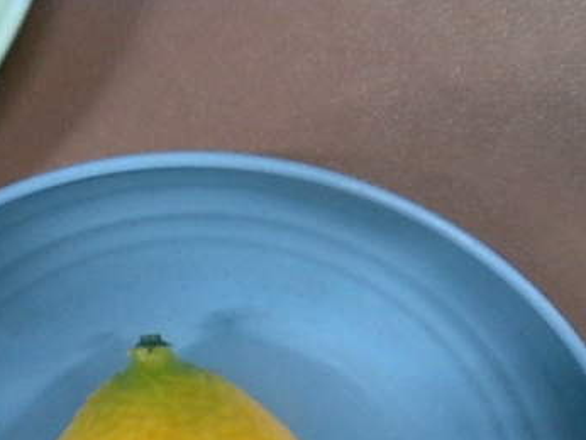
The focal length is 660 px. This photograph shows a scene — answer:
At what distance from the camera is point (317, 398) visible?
14.9 cm

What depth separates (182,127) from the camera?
148 millimetres

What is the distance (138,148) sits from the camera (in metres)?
0.148

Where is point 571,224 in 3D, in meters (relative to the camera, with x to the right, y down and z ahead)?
(0.063, 0.001, 0.155)

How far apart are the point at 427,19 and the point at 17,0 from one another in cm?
8.5

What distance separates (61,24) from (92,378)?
0.262 feet

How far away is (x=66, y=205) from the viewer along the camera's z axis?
0.430 ft

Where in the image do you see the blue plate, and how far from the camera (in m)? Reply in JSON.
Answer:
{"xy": [403, 319], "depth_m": 0.143}

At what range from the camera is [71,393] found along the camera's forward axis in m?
0.147

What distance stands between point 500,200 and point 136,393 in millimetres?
91

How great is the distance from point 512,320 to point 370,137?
50 mm

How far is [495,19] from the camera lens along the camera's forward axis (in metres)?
0.149

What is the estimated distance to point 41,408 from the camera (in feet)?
0.481

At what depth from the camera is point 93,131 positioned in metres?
0.147

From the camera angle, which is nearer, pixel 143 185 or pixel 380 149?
pixel 143 185

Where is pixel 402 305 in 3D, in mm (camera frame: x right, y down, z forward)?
(23, 19, 142)
